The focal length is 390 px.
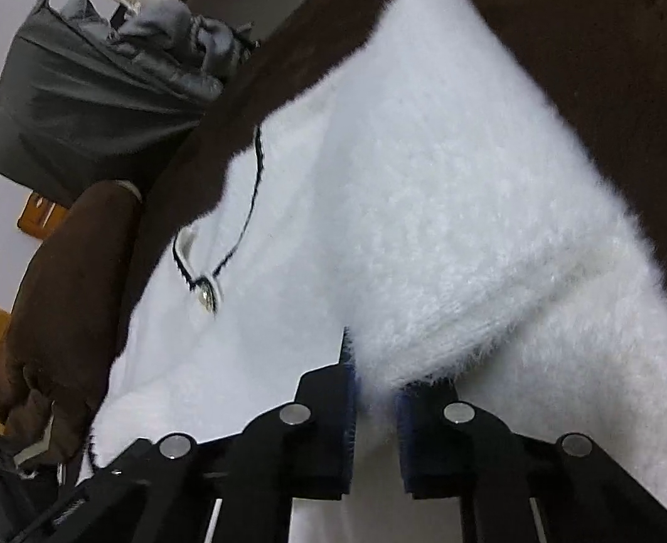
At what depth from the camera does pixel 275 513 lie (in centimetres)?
5.6

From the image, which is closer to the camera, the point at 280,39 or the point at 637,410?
the point at 637,410

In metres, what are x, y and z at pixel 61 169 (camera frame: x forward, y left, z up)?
(0.619, 0.557, 0.189)

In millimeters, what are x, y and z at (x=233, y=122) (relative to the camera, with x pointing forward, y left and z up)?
(442, 127, 181)

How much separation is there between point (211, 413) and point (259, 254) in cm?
10.3

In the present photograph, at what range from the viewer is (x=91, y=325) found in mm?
507

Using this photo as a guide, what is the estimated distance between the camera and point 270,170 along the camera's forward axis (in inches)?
10.69

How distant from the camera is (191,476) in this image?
0.216ft

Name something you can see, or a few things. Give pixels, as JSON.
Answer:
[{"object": "folded sleeve", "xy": [468, 224]}]

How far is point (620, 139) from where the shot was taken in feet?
0.330

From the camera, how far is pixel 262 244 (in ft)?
0.793

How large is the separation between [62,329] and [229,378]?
429mm

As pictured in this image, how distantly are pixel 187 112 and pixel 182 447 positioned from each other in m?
0.682

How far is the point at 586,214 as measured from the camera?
0.097 meters

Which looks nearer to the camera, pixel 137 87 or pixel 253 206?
pixel 253 206

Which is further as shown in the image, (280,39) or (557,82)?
(280,39)

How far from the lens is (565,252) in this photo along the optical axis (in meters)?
0.098

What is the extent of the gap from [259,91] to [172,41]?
0.278m
